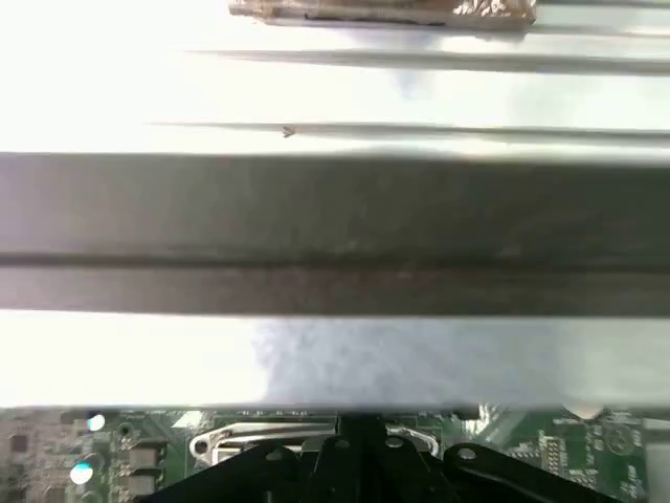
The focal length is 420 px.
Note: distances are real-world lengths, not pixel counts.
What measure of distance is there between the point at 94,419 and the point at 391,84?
20.5cm

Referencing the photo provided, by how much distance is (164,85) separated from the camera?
0.265m

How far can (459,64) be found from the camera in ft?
0.710

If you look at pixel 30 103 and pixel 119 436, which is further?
pixel 30 103

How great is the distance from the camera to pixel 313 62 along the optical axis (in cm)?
21.4

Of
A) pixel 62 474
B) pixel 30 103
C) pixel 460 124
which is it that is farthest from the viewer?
pixel 30 103

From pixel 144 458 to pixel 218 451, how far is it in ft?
0.094

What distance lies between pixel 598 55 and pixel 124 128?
0.279m

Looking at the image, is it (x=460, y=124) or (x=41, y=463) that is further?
(x=460, y=124)

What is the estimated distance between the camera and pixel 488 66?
21.7 cm

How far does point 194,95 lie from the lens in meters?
0.265

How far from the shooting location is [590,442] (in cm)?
17.7

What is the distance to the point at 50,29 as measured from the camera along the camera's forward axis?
25.6 centimetres

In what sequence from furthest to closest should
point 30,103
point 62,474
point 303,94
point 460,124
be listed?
point 30,103
point 303,94
point 460,124
point 62,474

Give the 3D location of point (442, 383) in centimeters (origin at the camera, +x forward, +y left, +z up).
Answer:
(14.8, -3.9, -4.5)

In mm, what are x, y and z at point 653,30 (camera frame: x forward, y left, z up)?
(223, -174, 122)

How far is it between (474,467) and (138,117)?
265mm

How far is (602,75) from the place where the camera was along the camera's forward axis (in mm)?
219

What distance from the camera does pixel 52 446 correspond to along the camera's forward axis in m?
0.169

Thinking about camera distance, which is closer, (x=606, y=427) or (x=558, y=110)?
(x=606, y=427)

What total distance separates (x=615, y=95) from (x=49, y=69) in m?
0.335

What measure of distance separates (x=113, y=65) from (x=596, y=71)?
286mm

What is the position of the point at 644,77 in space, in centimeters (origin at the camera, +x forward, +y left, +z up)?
(22.0, -16.7, 9.6)
